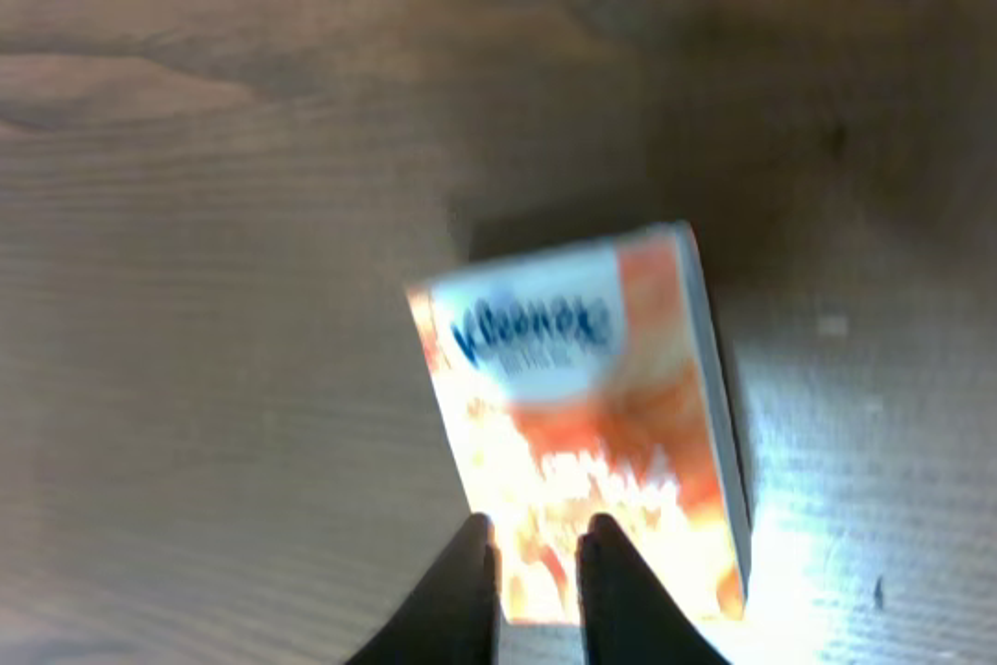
alignment offset from the tool axis to the packet seen at (567, 331) (millimetres; use signs: + is right and up)	[7, 27]
the packet seen at (567, 331) ahead of fingertips along the gripper's pointing direction (millimetres)	23
